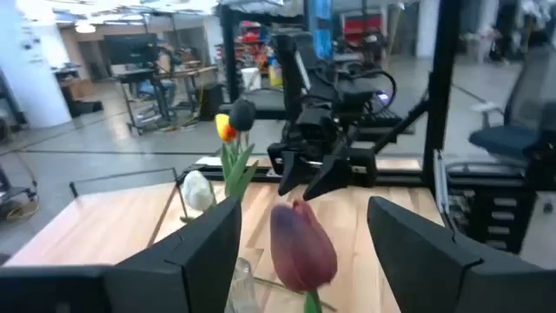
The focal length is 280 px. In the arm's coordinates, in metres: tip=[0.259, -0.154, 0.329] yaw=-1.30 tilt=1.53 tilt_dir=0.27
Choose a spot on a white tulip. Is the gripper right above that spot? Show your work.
White tulip: pixel (197, 195)
Spot straight below the gripper: below the picture
Gap right in the picture ≈ -0.100 m
Gap up in the picture ≈ 0.176 m
Picture right, in the arm's axes = (cos(yaw), sin(yaw)) = (cos(-1.30), sin(-1.30)) = (0.267, -0.964)
Picture up, in the arm's axes = (-sin(yaw), cos(yaw)) = (0.964, 0.267)
Move = gap right × picture right + gap up × picture up = -0.100 × (0.267, -0.964) + 0.176 × (0.964, 0.267) = (0.143, 0.143) m
Target = tip + move = (0.259, -0.154) + (0.143, 0.143) = (0.402, -0.011) m
Distance to move = √(0.143² + 0.143²) = 0.202 m
Lined up (within 0.02 m)? 0.202 ≥ 0.02, so no
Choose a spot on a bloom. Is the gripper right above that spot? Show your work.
Bloom: pixel (227, 131)
Spot straight below the gripper: below the picture
Gap right in the picture ≈ -0.091 m
Gap up in the picture ≈ 0.323 m
Picture right, in the arm's axes = (cos(yaw), sin(yaw)) = (cos(-1.30), sin(-1.30)) = (0.267, -0.964)
Picture up, in the arm's axes = (-sin(yaw), cos(yaw)) = (0.964, 0.267)
Move = gap right × picture right + gap up × picture up = -0.091 × (0.267, -0.964) + 0.323 × (0.964, 0.267) = (0.287, 0.174) m
Target = tip + move = (0.259, -0.154) + (0.287, 0.174) = (0.546, 0.020) m
Distance to move = √(0.287² + 0.174²) = 0.336 m
Lined up (within 0.02 m)? 0.336 ≥ 0.02, so no
